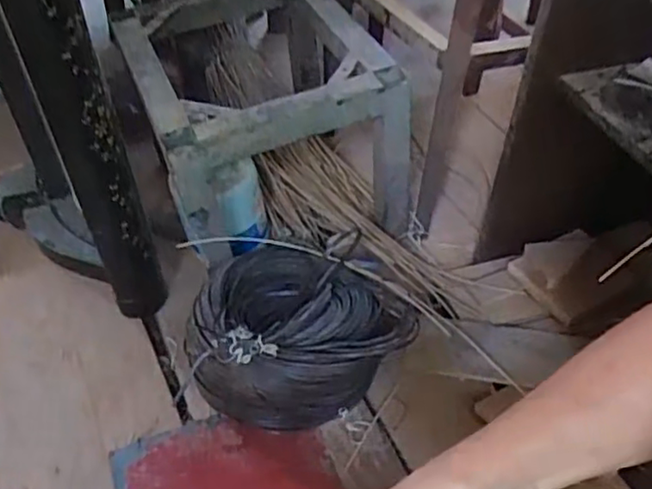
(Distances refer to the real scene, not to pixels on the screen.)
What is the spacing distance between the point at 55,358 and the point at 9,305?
0.17 m

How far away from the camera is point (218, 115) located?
0.98 m

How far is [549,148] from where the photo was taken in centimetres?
100.0

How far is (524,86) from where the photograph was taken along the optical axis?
0.92 metres

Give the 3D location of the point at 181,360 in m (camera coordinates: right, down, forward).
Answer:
(-0.239, 0.193, 1.066)

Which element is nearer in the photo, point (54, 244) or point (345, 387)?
point (345, 387)

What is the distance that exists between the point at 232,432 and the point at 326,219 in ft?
1.38

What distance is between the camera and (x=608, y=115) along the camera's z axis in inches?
34.55

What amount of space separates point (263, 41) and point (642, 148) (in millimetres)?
1125

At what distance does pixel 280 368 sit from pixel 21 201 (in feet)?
2.16

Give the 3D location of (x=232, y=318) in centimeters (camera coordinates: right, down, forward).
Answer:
(-14.2, 11.3, 98.2)

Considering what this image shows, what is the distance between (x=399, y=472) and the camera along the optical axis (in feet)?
3.11

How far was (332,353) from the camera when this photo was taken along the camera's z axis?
896 mm

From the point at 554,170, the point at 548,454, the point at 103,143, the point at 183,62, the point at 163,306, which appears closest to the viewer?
the point at 548,454

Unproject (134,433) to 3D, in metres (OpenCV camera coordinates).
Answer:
(-0.298, 0.295, 0.995)

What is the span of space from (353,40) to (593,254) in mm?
533

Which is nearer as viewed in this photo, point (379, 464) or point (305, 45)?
point (379, 464)

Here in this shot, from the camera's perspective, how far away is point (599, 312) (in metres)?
1.01

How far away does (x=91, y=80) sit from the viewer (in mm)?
867

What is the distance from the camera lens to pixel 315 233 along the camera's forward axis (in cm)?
117.1

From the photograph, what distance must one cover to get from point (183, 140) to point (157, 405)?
16.31 inches

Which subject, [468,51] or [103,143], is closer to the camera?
[103,143]

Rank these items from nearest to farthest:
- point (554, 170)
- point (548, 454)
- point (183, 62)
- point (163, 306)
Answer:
point (548, 454), point (554, 170), point (163, 306), point (183, 62)
